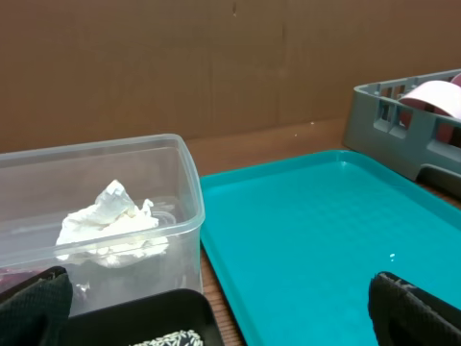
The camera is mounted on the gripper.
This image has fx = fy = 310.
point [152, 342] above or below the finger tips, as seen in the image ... below
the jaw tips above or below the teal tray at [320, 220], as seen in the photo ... below
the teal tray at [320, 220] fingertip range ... 313mm
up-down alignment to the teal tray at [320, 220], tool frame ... 147mm down
